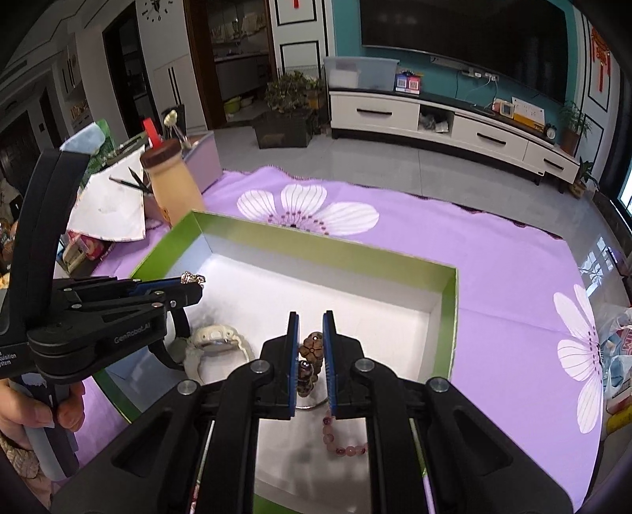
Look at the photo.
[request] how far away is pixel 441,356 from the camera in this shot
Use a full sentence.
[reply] In camera coordinates, pixel 441,356 has a depth of 0.144 meters.
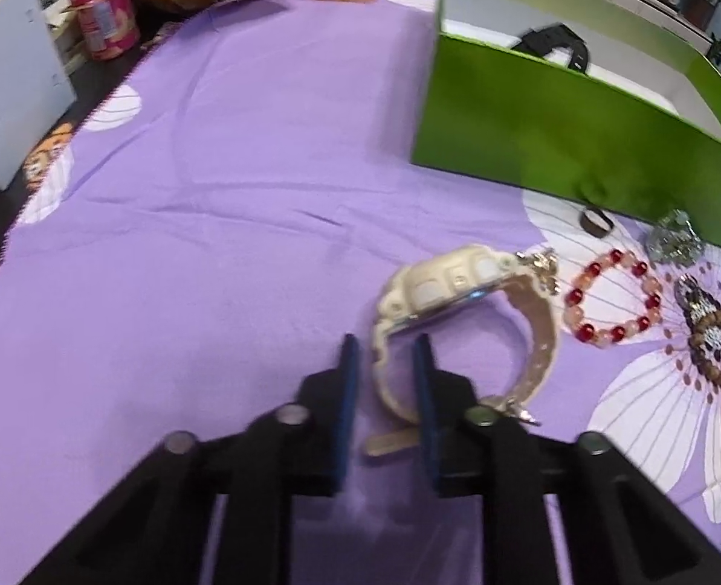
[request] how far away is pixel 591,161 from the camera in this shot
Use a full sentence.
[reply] In camera coordinates, pixel 591,161 has a depth of 0.146 meters.
